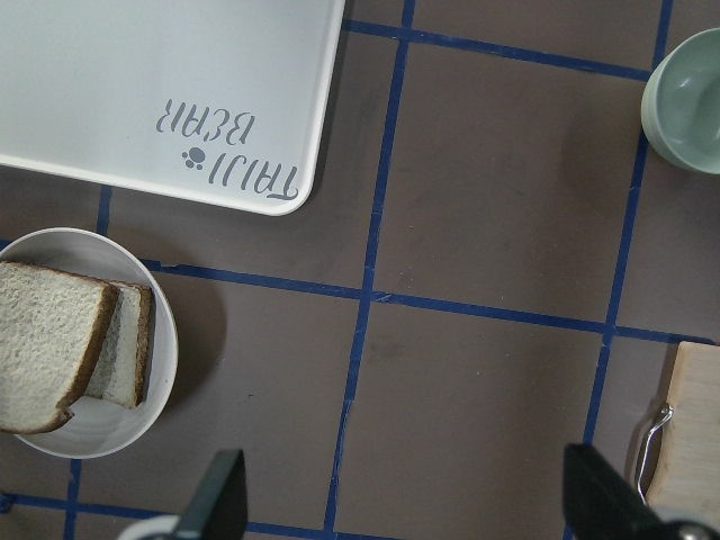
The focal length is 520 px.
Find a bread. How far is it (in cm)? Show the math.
Location: (56, 314)
Edges: (59, 271), (59, 426)
Apparent size = 426 - 271 = 155 px
Actual size ≈ 13.3 cm
Depth = focal length × actual size / apparent size = 520 × 13.3 / 155 = 44.6 cm
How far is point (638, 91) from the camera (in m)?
0.482
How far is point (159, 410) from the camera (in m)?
0.462
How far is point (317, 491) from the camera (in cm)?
50.2
